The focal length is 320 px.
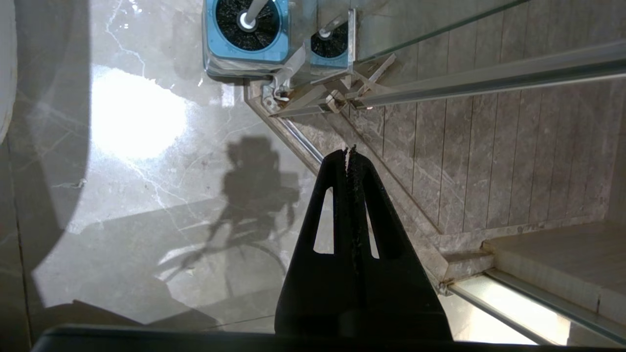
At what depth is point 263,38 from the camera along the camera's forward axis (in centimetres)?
39.7

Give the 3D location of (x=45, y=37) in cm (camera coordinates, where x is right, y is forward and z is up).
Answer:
(-38.9, 45.1, 19.9)

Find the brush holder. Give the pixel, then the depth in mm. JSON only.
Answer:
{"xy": [247, 30], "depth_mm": 390}

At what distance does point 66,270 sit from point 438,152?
75.0cm

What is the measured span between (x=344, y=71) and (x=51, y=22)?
1.495ft

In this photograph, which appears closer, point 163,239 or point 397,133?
point 163,239

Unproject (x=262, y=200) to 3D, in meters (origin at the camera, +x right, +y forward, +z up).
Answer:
(-0.098, 0.600, -0.048)

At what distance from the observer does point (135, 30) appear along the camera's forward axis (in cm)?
49.2

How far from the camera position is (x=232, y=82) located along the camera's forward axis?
554mm

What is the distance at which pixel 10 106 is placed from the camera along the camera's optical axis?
43.9 centimetres

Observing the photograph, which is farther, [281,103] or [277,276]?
[277,276]

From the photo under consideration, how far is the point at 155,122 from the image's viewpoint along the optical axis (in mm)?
516

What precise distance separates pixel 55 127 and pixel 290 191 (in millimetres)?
389

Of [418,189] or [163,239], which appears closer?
[163,239]

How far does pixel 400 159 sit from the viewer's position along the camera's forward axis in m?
0.69

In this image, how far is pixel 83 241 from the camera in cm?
49.7

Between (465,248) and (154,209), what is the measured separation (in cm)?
71.2

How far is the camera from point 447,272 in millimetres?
765
